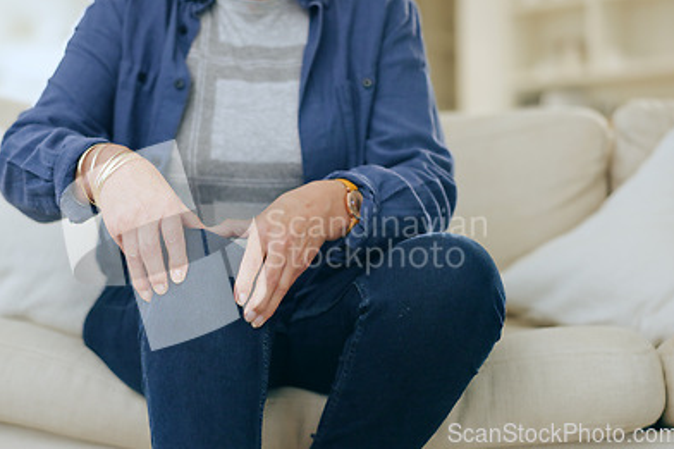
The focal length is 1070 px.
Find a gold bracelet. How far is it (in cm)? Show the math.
Position in the image: (90, 169)
Edge pixels: (88, 202), (93, 145)
Span in pixels = √((93 − 88)² + (202 − 145)²) = 57 px
Physical span ≈ 6.2 cm
Distance from the camera = focal length × physical span ÷ span in pixels = 1070 × 6.2 ÷ 57 = 116.4 cm
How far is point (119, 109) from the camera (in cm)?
135.4
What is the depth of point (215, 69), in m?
1.380
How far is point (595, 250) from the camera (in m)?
1.675
